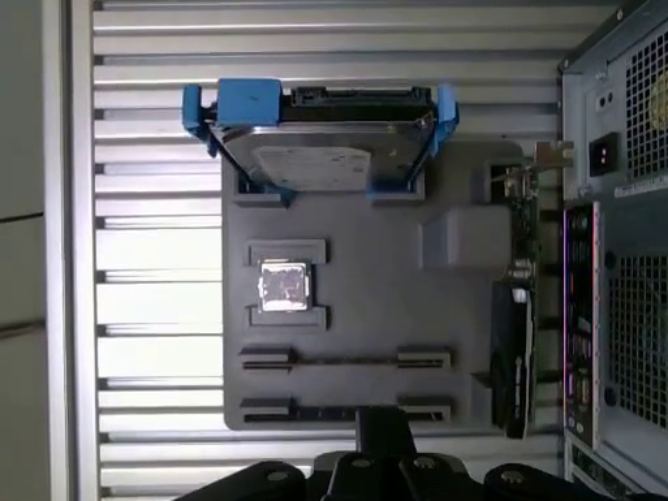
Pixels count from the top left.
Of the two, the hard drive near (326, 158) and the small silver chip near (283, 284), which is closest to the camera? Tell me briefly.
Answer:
The hard drive is nearer.
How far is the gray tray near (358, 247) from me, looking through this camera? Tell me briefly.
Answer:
Its depth is about 36.6 cm.
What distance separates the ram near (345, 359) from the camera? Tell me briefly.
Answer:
36.1 cm, roughly.
